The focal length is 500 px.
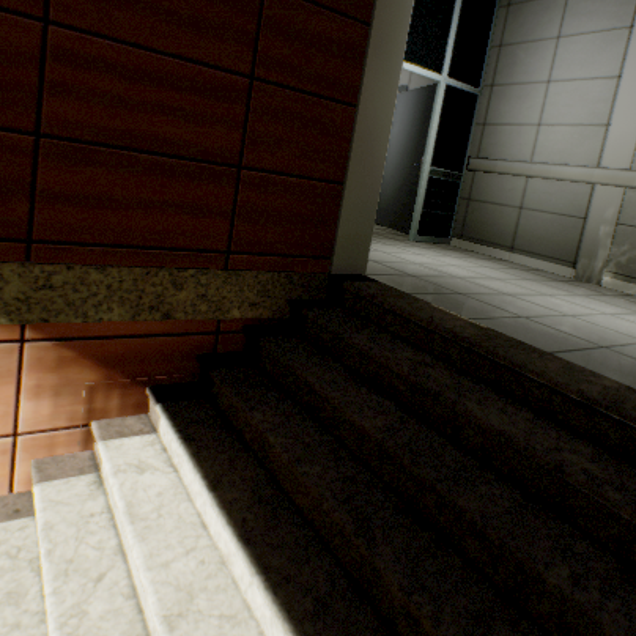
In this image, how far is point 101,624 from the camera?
1986 mm

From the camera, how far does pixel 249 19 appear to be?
2576 millimetres

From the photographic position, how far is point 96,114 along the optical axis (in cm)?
238

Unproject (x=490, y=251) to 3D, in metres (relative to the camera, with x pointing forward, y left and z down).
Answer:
(6.14, -2.16, -0.87)

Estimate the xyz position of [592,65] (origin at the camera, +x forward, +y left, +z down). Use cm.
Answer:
(492, -292, -269)

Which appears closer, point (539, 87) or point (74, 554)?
point (74, 554)

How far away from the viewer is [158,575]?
1989 mm

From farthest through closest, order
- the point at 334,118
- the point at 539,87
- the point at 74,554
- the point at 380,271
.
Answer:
the point at 539,87, the point at 380,271, the point at 334,118, the point at 74,554

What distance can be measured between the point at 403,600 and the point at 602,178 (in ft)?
15.7

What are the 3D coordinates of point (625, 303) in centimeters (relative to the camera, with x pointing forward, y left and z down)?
(419, -263, -15)

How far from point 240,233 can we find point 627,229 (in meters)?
3.98

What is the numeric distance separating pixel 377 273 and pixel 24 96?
7.80 ft

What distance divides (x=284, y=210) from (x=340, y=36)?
3.65 feet

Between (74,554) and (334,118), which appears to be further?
(334,118)

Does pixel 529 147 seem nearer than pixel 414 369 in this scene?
No

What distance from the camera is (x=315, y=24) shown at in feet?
9.08

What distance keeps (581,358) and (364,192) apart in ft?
5.50

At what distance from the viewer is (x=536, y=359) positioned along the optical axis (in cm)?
221

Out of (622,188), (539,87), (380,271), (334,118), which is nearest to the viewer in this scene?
(334,118)

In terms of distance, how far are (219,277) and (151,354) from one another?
571mm

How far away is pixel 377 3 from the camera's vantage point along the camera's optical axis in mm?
2888

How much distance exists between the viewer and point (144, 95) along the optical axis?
2.45 m

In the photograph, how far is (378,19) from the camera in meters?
2.93
